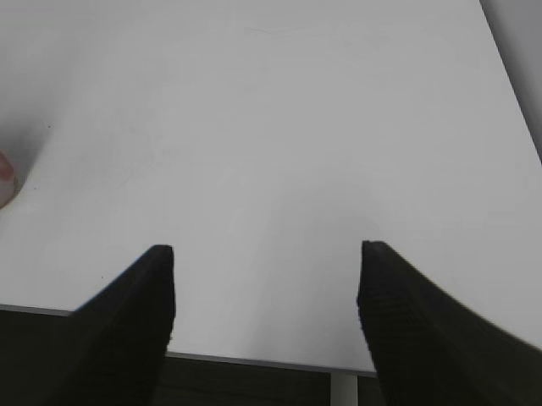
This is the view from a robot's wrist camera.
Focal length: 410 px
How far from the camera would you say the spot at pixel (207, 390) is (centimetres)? About 104.5 cm
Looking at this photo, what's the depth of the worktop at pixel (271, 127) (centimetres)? About 47.5 cm
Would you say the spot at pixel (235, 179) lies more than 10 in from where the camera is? Yes
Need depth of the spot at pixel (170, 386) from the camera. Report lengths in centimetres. About 104.8 cm
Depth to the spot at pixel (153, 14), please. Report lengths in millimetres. About 599 mm
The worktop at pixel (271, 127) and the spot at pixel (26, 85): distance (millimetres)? About 306 mm
